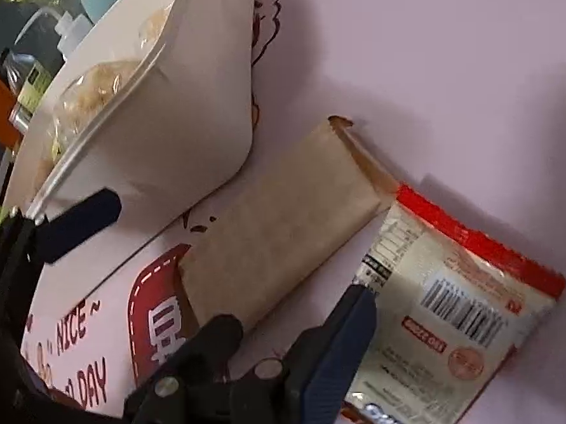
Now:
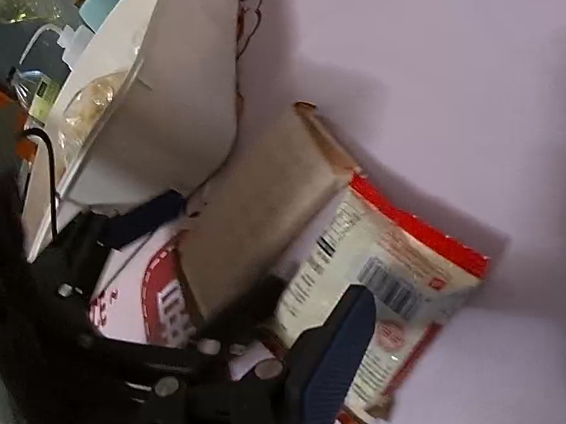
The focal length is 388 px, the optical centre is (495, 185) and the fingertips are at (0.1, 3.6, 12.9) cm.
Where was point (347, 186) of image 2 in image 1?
[393, 204]
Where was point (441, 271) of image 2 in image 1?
[515, 293]
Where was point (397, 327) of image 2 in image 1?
[475, 355]
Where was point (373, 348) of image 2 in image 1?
[441, 378]
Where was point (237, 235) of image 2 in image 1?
[257, 253]
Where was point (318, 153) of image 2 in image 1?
[356, 170]
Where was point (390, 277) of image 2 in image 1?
[463, 301]
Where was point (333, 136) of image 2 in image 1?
[372, 154]
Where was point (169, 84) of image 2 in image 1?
[185, 78]
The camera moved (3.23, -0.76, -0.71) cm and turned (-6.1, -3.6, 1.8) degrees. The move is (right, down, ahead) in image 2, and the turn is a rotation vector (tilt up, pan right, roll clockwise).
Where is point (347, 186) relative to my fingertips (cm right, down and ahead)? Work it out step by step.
Match in image 1: (393, 204)
Lens distortion: small
With the camera's turn undone = (393, 204) rotated by (6.1, 3.6, -1.8) degrees = (419, 165)
Disparity in x = 419 - 347 = 72 px
Pixels from centre = 419 - 495 = -76 px
Depth = (focal length * move right - pixels from centre * move ahead) / disparity = (388 * 3.23 - (-76) * (-0.71)) / 72 = (1253.24 - 53.96) / 72 = 1199.28 / 72 = 16.7 cm
Right of the camera ≈ -6.7 cm
Down from the camera ≈ 0.0 cm
From the fingertips = (right, down, depth) - fingertips = (-6.7, 0.0, 16.7) - (0.1, 3.6, 12.9) = (-6.8, -3.6, 3.8) cm
If I closed now, would that point be between the fingertips? no
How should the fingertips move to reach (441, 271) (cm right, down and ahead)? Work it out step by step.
Match in image 1: (515, 293)
Lens distortion: small
With the camera's turn undone = (515, 293) rotated by (6.1, 3.6, -1.8) degrees = (542, 249)
Disparity in x = 542 - 441 = 101 px
Pixels from centre = 542 - 495 = 47 px
Depth = (focal length * move right - pixels from centre * move ahead) / disparity = (388 * 3.23 - 47 * (-0.71)) / 101 = (1253.24 - (-33.37)) / 101 = 1286.61 / 101 = 12.7 cm
Right of the camera = (x - centre x) * depth / focal length = (441 - 495) * 12.7 / 388 = -1.8 cm
Down from the camera = (y - centre y) * depth / focal length = (271 - 185) * 12.7 / 388 = 2.8 cm
From the fingertips = (right, down, depth) - fingertips = (-1.8, 2.8, 12.7) - (0.1, 3.6, 12.9) = (-1.9, -0.8, -0.2) cm
If I closed now, would that point be between the fingertips? yes
